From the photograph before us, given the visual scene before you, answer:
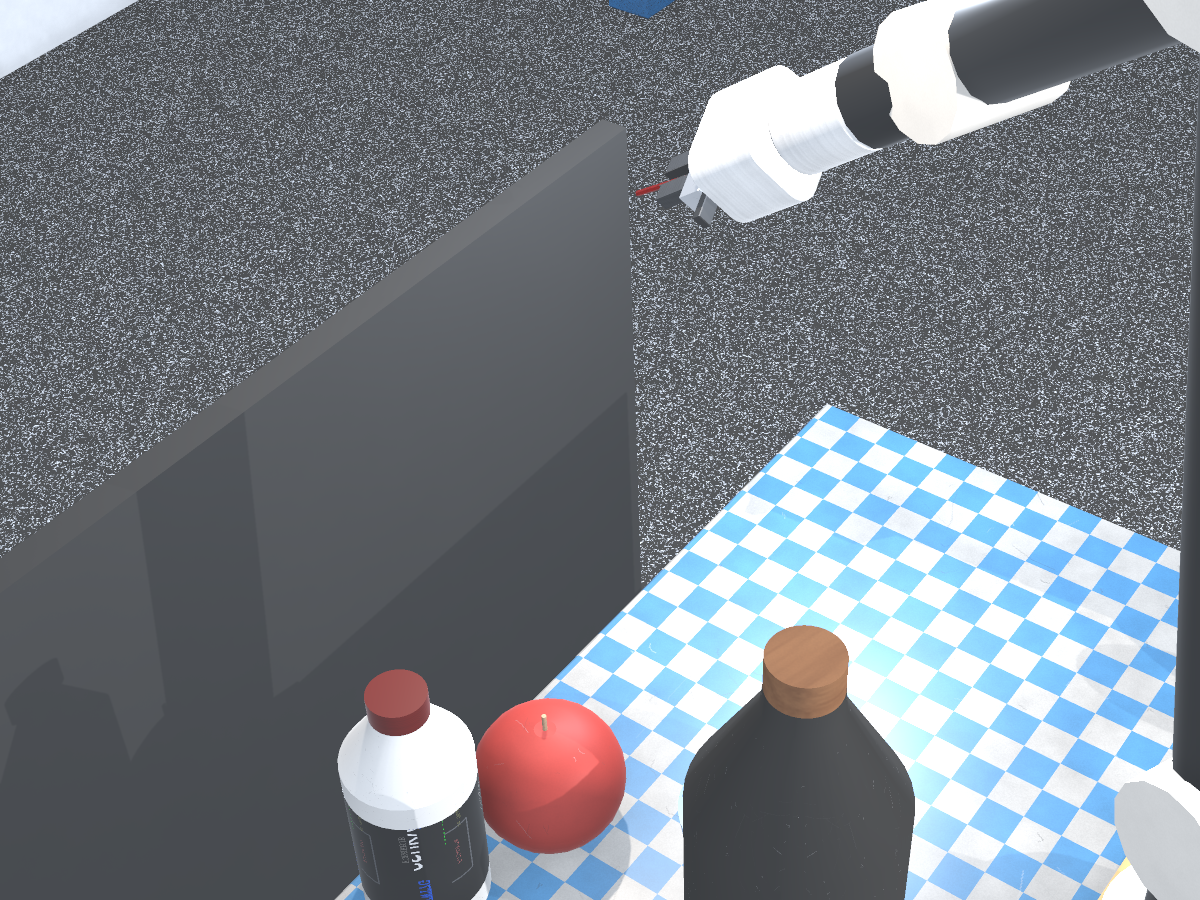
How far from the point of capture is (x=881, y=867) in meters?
0.663

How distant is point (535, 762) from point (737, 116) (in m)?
0.370

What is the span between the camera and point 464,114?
3277 mm

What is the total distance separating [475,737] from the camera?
136.5 cm

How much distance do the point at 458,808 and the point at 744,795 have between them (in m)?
0.249

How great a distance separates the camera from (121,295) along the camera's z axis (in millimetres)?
2894

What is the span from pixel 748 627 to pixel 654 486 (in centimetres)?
143.2

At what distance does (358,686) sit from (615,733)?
253 mm

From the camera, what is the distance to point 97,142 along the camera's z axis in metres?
3.252

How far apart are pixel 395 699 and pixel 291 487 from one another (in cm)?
25.3

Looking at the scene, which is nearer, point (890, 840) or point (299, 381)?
point (890, 840)

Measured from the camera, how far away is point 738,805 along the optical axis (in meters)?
0.660

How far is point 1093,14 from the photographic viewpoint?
2.325ft

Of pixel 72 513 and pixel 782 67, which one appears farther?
pixel 782 67

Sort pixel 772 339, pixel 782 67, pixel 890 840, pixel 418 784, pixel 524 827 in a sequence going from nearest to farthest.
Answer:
pixel 890 840, pixel 418 784, pixel 524 827, pixel 782 67, pixel 772 339

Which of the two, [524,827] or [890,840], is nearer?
[890,840]

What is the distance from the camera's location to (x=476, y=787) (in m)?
0.885

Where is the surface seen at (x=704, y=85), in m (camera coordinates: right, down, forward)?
(0.191, -0.668, 3.322)

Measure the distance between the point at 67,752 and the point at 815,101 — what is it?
536mm

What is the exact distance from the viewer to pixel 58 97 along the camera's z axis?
11.085ft

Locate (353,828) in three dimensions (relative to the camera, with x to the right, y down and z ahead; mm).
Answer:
(-121, 185, 886)

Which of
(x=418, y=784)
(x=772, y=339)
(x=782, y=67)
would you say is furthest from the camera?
(x=772, y=339)

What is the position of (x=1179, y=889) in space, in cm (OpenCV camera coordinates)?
(25.6, 19.4, 80.1)
